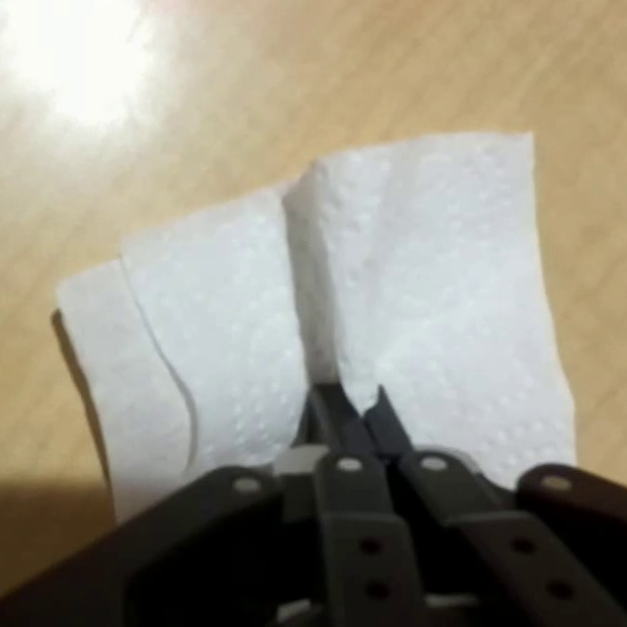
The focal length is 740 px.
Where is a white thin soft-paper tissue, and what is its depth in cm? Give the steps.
Pixel: (358, 277)
Edge pixels: (83, 370), (546, 299)
Size in pixels = √((546 − 83)² + (370 − 299)²) = 468 px
Real size ≈ 10.7 cm
Depth = focal length × real size / size in pixels = 740 × 10.7 / 468 = 16.9 cm
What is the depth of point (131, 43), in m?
0.160
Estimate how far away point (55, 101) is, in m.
0.157
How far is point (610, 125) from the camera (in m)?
0.187
